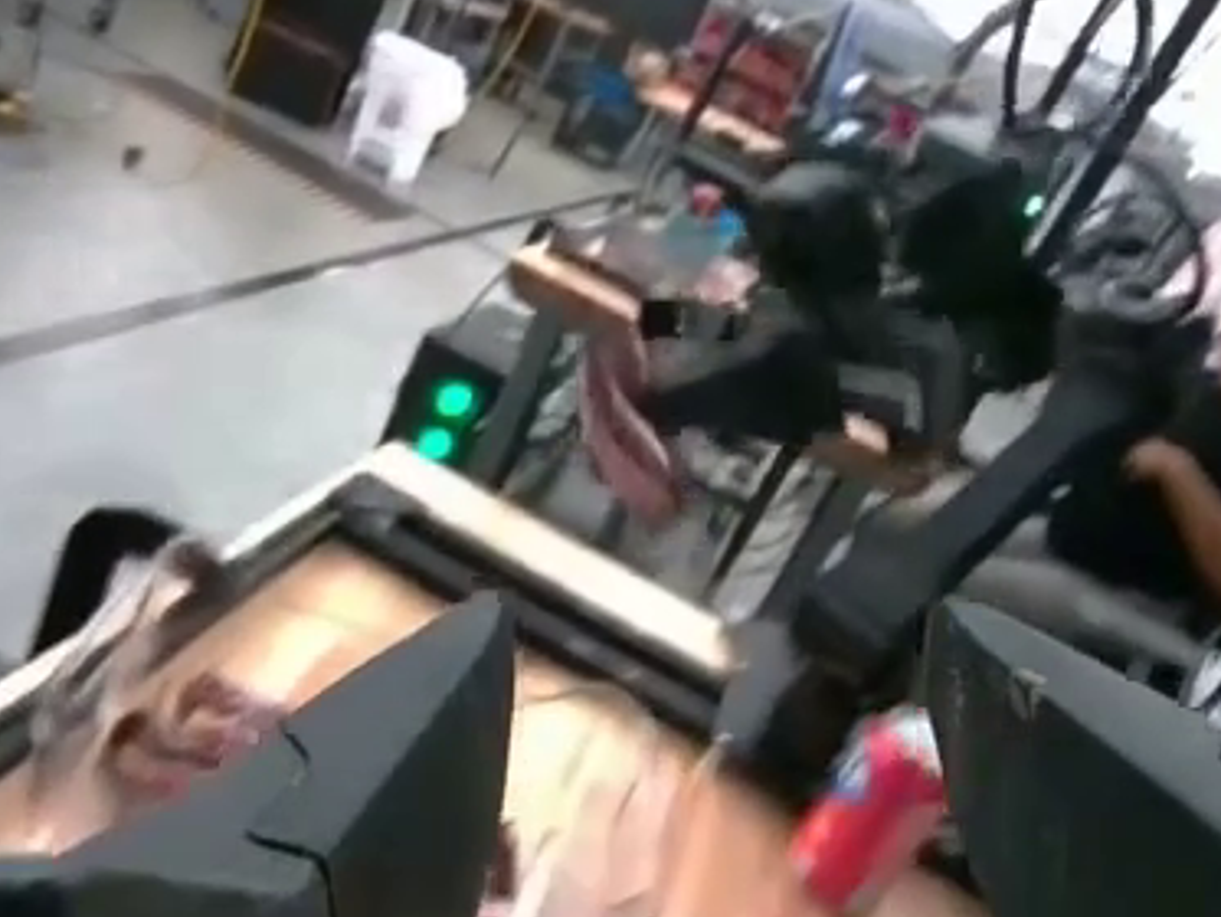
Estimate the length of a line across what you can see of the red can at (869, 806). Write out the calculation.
Physical size: about 6.1 cm
Edge pixels: (832, 784), (925, 840)
Size in the image = sqrt((925 - 832)^2 + (840 - 784)^2) = 109 px
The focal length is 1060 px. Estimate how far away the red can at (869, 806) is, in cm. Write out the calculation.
Depth = focal length * physical size / size in the image = 1060 * 6.1 / 109 = 59.3 cm
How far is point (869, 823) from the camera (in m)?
0.62
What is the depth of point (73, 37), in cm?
498.8
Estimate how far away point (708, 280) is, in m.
2.05
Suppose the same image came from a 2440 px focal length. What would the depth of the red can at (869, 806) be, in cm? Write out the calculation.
Depth = focal length * physical size / size in the image = 2440 * 6.1 / 109 = 136.6 cm
